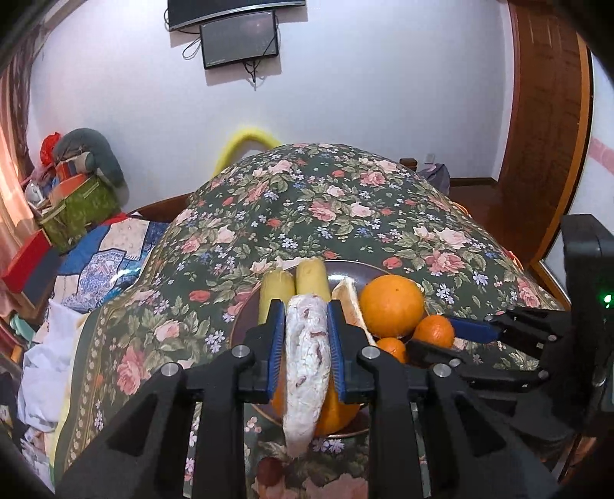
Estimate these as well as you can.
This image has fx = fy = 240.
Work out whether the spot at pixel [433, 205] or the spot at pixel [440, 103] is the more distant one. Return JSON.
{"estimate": "spot at pixel [440, 103]"}

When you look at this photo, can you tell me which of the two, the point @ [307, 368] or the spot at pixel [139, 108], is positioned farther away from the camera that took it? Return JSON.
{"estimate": "spot at pixel [139, 108]"}

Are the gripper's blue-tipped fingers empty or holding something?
They are holding a whitish, elongated object between them.

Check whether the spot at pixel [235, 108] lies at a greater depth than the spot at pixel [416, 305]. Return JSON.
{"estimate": true}

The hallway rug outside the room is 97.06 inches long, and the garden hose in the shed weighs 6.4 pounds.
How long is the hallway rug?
The hallway rug is 97.06 inches long.

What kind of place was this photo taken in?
A room in a home

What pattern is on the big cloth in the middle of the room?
Flowers and leaves

